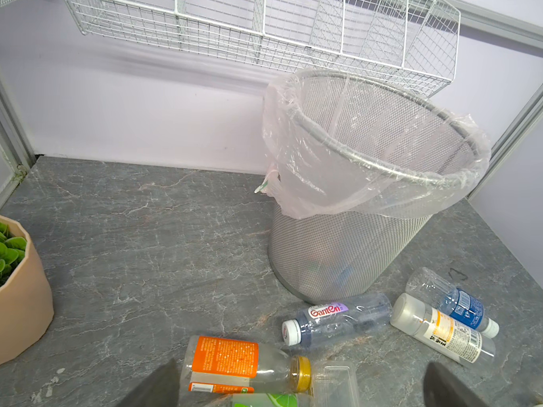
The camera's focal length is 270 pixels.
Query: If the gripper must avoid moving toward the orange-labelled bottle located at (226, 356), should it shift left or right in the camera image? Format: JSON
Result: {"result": "right"}
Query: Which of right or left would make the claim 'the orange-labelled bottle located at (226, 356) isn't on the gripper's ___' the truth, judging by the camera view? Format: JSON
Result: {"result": "right"}
